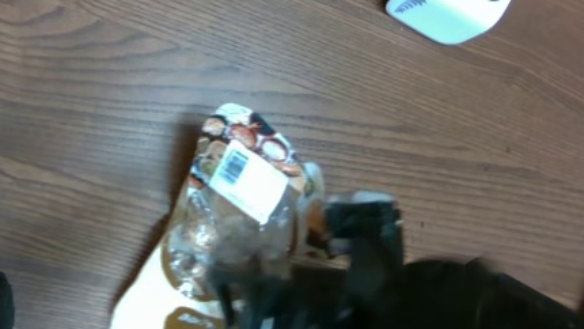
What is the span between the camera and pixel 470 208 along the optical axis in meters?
0.478

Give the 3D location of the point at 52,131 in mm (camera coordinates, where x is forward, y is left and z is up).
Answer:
(316, 183, 25)

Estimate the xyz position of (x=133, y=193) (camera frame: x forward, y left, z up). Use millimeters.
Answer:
(342, 127, -23)

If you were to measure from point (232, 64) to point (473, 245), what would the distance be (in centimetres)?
30.9

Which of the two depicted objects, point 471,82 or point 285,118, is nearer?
point 285,118

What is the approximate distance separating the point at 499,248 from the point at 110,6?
0.449 metres

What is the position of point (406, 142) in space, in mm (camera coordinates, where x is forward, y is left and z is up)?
(445, -110, 22)

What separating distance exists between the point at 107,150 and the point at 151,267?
0.321ft

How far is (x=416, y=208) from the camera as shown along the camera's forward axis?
17.76 inches

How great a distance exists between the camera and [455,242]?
1.549 ft

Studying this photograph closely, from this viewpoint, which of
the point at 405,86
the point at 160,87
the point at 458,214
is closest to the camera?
the point at 160,87

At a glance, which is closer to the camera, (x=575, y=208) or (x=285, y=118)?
(x=285, y=118)

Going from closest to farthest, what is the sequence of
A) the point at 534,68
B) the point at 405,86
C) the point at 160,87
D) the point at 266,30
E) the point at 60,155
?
the point at 60,155
the point at 160,87
the point at 266,30
the point at 405,86
the point at 534,68

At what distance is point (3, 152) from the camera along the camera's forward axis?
0.303 metres

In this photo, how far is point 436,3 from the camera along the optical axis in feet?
1.289

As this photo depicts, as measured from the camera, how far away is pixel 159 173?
350 millimetres

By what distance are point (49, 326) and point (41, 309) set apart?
0.050 ft

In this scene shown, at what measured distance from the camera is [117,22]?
1.089ft

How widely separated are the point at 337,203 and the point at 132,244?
0.168 metres

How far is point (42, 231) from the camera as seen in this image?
0.316 m

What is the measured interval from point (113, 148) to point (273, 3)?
0.187 meters

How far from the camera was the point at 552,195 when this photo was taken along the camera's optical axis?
0.523m

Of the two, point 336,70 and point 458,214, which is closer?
point 336,70
